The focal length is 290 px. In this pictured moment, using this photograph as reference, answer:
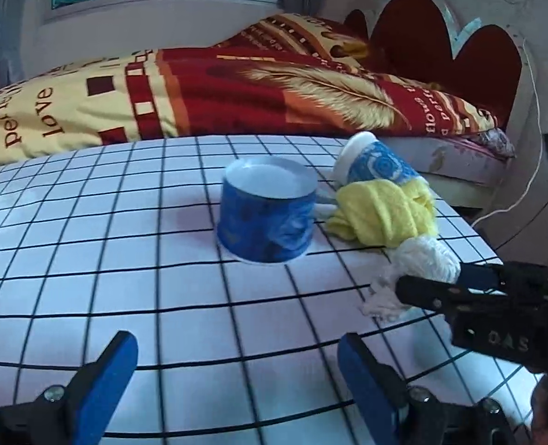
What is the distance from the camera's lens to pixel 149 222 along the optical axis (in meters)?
0.224

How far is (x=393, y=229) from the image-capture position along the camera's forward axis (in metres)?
0.198

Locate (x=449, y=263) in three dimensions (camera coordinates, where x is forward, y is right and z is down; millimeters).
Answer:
(165, 120, 23)

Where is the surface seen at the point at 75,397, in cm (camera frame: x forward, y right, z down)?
(5.0, -5.1, 4.5)

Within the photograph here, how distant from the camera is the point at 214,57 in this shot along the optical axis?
27.71 inches

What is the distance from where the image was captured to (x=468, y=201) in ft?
2.646

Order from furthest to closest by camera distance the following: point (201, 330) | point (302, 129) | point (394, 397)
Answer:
point (302, 129), point (201, 330), point (394, 397)

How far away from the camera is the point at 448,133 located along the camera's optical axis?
59.2cm

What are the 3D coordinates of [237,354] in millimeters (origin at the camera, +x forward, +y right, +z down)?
(142, -19, 71)

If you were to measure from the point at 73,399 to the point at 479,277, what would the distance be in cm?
24.1

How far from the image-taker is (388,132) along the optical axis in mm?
529

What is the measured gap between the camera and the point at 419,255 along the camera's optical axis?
6.58 inches

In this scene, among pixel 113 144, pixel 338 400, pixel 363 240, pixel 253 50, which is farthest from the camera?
pixel 253 50

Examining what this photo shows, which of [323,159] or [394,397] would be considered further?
[323,159]

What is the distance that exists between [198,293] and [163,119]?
320mm

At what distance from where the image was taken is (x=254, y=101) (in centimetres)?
42.7

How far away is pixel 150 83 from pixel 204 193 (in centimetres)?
24.9

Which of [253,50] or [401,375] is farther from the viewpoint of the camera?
[253,50]

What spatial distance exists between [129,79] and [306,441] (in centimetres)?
48.3

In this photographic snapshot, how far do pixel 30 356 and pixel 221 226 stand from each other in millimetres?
164

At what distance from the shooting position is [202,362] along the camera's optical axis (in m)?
0.134

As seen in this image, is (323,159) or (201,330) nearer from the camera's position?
(201,330)

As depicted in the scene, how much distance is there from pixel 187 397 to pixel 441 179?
31.56 inches
